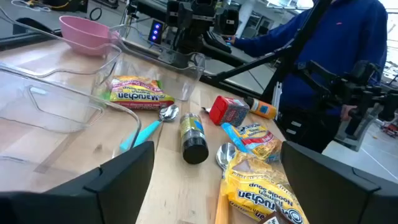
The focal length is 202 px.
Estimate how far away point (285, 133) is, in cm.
64.4
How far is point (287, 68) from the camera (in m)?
0.750
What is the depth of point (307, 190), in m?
0.085
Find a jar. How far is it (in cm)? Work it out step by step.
Pixel: (193, 137)
Opposite edges: (181, 140), (205, 137)
Size in pixels = √((205 − 181)² + (140 − 137)²) = 24 px
Physical size ≈ 4.1 cm
Depth = focal length × physical size ÷ size in pixels = 202 × 4.1 ÷ 24 = 34.5 cm
